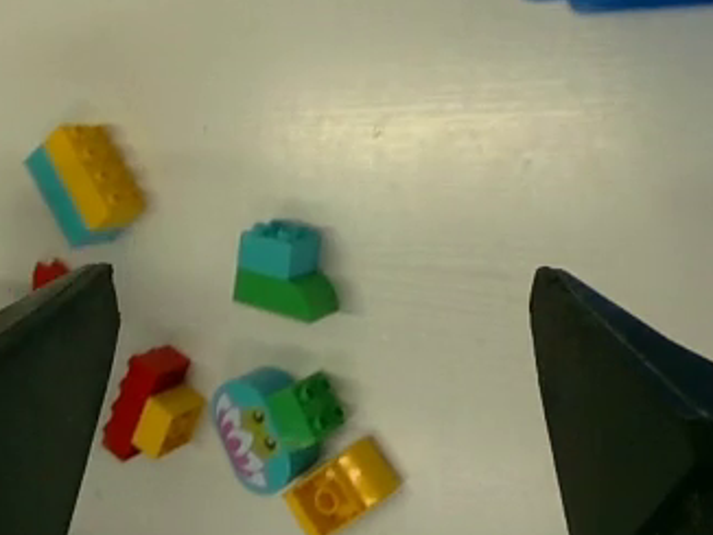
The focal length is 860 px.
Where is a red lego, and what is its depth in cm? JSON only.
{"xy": [156, 370], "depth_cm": 48.5}
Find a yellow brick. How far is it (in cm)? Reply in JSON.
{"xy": [171, 413], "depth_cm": 47.9}
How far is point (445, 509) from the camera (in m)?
0.438
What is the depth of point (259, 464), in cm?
45.1
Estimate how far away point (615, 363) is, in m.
0.101
